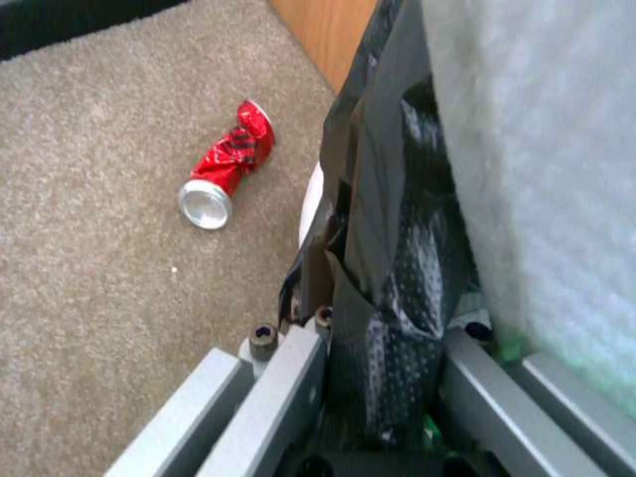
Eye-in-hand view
What's the depth to the point at x=46, y=213? Report lengths in millimetres. Roughly is fine.
=> Close to 326 mm.
What depth does the camera see the point at x=501, y=295 at? Report lengths in millimetres. Roughly is fine.
=> It's 79 mm away.
checking depth order, the point at x=215, y=162 or the point at x=293, y=82 nearer the camera?
=> the point at x=215, y=162
In this picture, how far from the camera is the point at x=46, y=410? Report lengths in millimetres. Roughly is fine.
=> Estimated at 268 mm.
